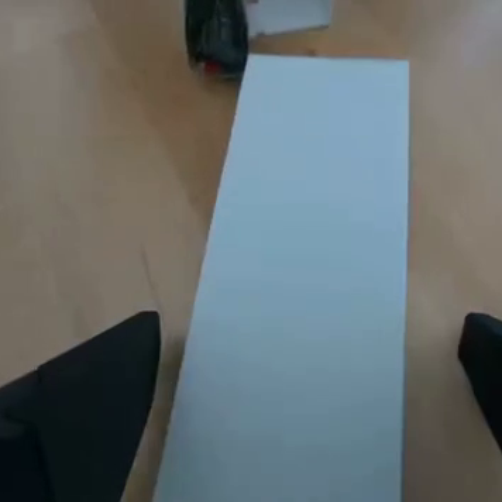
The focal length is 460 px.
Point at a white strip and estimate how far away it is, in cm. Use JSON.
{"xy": [284, 437], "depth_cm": 10.0}
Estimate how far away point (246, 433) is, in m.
0.101
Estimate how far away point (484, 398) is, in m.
0.096
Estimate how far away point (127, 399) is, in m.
0.088
